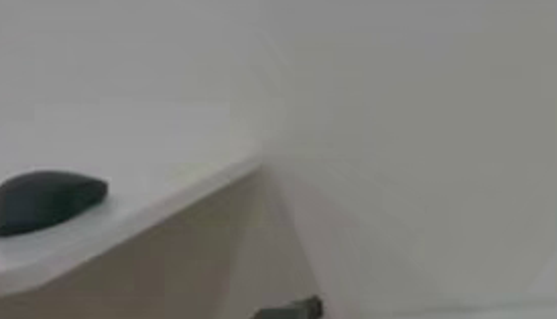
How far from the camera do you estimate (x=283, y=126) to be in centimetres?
73.0

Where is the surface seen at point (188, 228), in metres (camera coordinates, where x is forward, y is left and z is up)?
(0.804, 0.097, -0.078)

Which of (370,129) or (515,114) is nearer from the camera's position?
(515,114)

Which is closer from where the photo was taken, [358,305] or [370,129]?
[370,129]

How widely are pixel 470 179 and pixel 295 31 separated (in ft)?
0.774

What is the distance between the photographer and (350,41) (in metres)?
0.680

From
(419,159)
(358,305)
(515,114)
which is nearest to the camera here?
(515,114)

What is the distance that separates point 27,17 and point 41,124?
4.76 inches

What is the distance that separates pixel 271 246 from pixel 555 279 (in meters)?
0.314

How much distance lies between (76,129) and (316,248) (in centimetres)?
30.6

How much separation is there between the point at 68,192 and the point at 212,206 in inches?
8.61

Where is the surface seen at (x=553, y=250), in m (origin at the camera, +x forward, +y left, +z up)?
(0.650, -0.282, -0.095)

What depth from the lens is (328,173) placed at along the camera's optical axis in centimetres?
72.4

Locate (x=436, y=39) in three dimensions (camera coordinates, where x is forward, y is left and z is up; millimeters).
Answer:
(646, -156, 119)

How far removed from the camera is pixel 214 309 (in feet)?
2.689

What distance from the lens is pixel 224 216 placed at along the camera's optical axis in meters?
0.783

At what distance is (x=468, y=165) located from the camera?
0.663 meters

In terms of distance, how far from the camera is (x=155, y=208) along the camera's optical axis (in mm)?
579

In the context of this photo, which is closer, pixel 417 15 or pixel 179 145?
pixel 417 15

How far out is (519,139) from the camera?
63.7cm

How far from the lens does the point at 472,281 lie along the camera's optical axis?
69.2 centimetres

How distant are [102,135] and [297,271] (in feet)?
0.881

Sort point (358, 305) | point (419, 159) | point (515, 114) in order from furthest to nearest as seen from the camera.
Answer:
point (358, 305)
point (419, 159)
point (515, 114)
